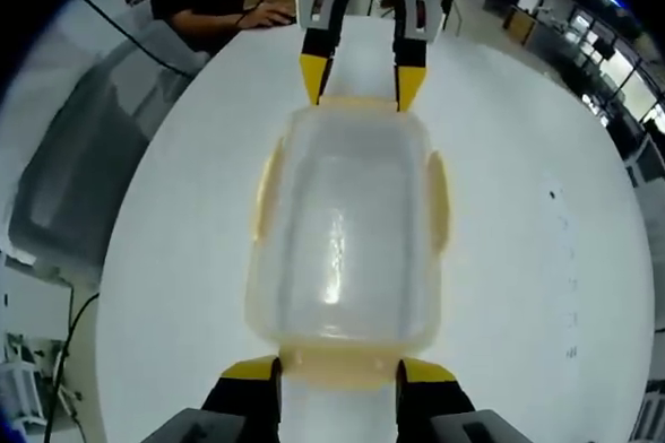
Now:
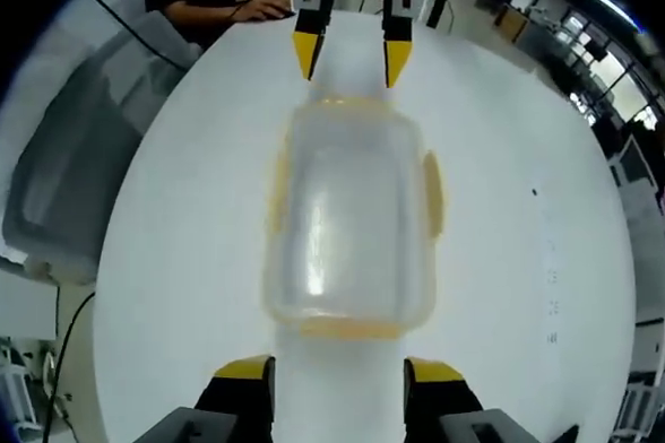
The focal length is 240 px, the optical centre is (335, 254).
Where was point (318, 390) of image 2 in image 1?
[314, 407]
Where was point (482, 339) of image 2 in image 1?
[493, 358]
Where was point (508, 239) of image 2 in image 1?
[523, 249]
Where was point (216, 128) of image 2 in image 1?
[219, 135]
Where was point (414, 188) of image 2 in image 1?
[422, 195]
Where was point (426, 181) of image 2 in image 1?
[435, 188]
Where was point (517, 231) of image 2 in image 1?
[532, 240]
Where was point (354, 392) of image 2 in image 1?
[352, 411]
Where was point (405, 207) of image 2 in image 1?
[412, 216]
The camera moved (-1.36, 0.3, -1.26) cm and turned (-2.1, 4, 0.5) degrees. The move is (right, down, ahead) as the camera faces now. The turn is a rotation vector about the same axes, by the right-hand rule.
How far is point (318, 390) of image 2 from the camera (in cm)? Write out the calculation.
Match in image 1: (314, 407)
Lens distortion: too large to triangulate
Depth ≈ 18.7 cm
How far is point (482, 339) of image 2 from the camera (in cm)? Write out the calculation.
Match in image 1: (493, 358)
Lens distortion: too large to triangulate
Depth ≈ 20.5 cm
